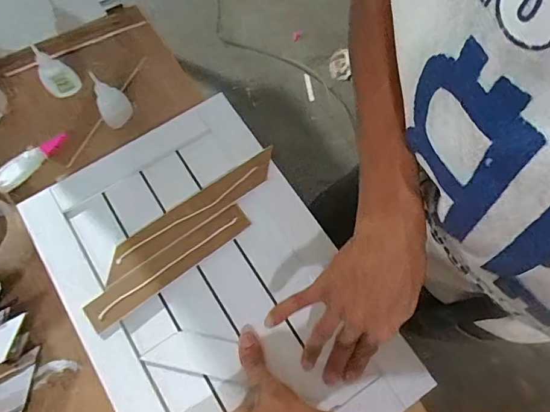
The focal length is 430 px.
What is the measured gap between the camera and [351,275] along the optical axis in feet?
1.191

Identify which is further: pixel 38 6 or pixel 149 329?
pixel 38 6

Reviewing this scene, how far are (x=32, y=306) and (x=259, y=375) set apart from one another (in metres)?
0.295

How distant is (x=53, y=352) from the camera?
497mm

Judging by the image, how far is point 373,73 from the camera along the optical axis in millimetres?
354

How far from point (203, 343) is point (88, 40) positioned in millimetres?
479

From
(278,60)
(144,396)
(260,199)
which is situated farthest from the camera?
(278,60)

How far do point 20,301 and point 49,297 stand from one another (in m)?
0.029

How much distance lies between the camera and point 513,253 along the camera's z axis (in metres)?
0.249

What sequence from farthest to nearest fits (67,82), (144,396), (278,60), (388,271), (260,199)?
(278,60), (67,82), (260,199), (144,396), (388,271)

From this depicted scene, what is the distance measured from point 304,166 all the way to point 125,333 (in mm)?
1171

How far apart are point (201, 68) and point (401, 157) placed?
148.0cm

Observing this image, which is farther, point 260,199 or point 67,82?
point 67,82

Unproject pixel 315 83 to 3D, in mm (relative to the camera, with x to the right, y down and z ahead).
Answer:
(165, -494, 1724)

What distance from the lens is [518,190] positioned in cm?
20.7

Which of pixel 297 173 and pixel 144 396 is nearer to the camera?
pixel 144 396

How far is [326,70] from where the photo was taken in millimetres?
1740

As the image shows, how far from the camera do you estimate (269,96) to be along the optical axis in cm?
170.0

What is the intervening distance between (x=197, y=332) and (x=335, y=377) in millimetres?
148

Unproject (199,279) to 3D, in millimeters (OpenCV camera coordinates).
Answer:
(-81, 80, 472)

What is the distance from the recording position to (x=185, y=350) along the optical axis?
1.472 ft

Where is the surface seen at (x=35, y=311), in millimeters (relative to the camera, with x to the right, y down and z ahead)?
(-276, 121, 513)

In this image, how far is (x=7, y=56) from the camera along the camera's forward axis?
0.630 metres
